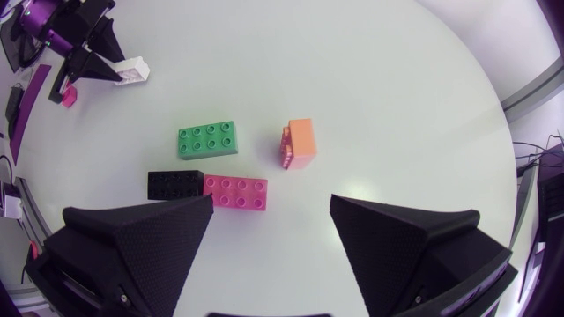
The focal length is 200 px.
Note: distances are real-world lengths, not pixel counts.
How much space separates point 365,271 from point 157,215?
89 millimetres

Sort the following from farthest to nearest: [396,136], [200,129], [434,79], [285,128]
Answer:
1. [434,79]
2. [396,136]
3. [200,129]
4. [285,128]

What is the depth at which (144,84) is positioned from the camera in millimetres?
241

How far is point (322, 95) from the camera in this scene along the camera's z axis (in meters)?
0.240

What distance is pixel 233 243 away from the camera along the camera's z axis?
19.1cm

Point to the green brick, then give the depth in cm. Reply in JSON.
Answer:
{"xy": [209, 140], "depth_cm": 20.0}

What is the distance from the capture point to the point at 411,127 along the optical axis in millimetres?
233

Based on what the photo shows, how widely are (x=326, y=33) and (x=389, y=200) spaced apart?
25.7 cm

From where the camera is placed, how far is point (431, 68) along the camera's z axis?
0.883 ft

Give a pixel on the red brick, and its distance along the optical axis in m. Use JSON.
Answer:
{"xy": [235, 191], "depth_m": 0.187}

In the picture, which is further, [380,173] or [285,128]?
[380,173]

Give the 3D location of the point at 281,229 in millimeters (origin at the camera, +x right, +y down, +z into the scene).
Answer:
(7, 84, 197)

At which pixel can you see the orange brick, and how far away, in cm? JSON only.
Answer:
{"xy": [300, 143], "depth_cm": 15.6}

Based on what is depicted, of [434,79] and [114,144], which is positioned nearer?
[114,144]

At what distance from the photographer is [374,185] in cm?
21.1

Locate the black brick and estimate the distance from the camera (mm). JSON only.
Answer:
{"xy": [174, 184], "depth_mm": 187}

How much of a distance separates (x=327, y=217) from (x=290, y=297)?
100 mm

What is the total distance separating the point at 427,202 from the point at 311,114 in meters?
0.200

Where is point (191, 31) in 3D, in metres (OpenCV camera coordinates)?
(-0.137, -0.193, 0.270)

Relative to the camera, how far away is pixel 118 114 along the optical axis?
22.7cm

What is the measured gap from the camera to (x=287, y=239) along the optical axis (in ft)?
0.637
